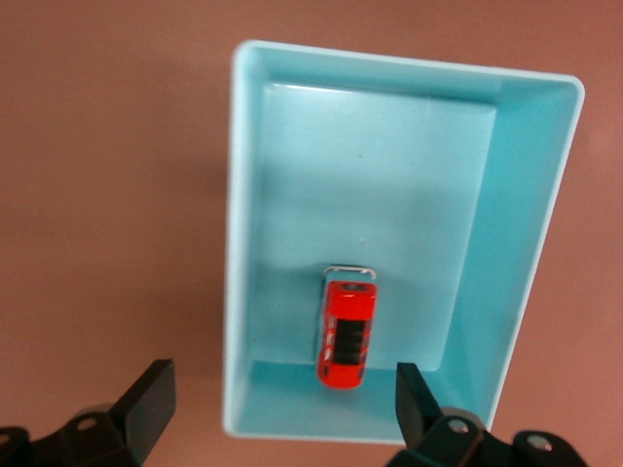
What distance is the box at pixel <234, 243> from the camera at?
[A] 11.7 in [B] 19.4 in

[A]

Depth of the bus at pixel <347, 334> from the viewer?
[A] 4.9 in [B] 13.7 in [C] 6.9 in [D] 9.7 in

[B]

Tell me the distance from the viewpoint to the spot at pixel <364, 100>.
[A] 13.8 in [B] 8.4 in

[A]

